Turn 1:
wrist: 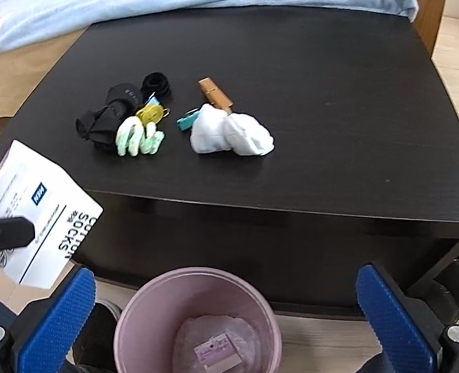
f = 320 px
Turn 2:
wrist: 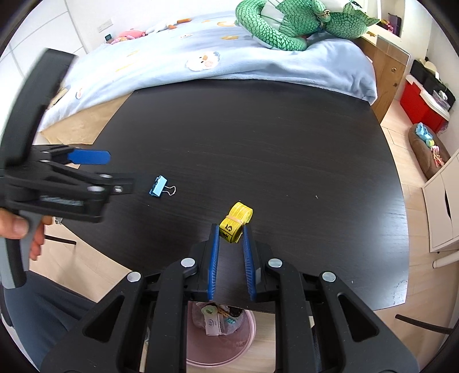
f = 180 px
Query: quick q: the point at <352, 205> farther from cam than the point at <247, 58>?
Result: no
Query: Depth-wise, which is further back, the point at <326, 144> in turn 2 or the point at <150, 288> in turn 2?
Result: the point at <326, 144> in turn 2
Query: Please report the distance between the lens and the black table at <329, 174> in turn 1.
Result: 26.8 centimetres
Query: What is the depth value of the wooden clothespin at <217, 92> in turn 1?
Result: 33.3 centimetres
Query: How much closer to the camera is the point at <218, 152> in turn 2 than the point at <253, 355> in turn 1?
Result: 26.9 centimetres
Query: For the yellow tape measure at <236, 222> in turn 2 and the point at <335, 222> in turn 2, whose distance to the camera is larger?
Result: the point at <335, 222> in turn 2
